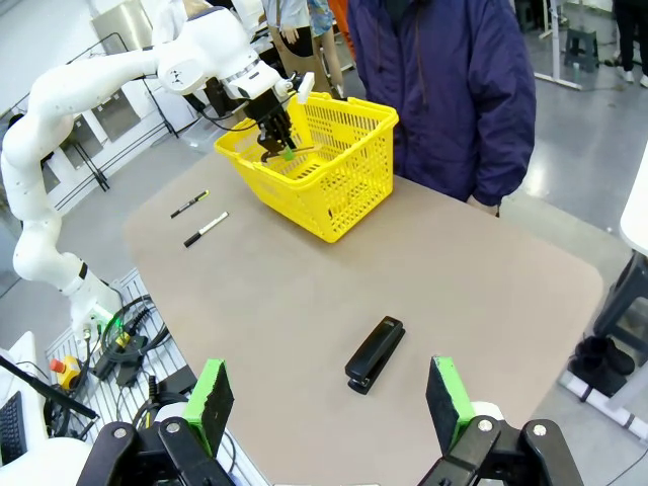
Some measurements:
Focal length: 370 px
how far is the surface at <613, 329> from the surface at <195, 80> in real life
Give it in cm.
The distance of the surface at <195, 80> from the surface at <613, 329> is about 154.9 centimeters.
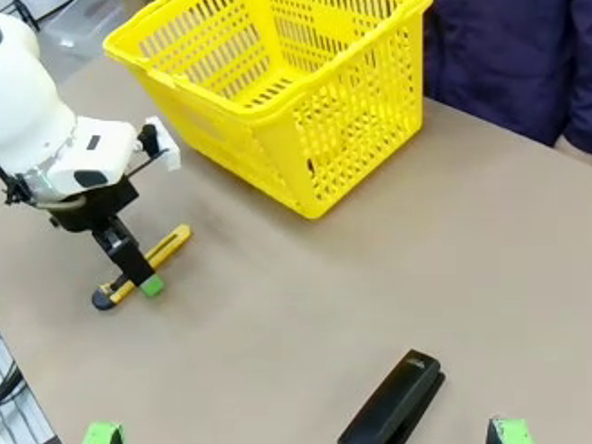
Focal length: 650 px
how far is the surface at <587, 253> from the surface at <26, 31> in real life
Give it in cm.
The distance of the surface at <26, 31> from the surface at <587, 253> is about 57.2 centimeters.
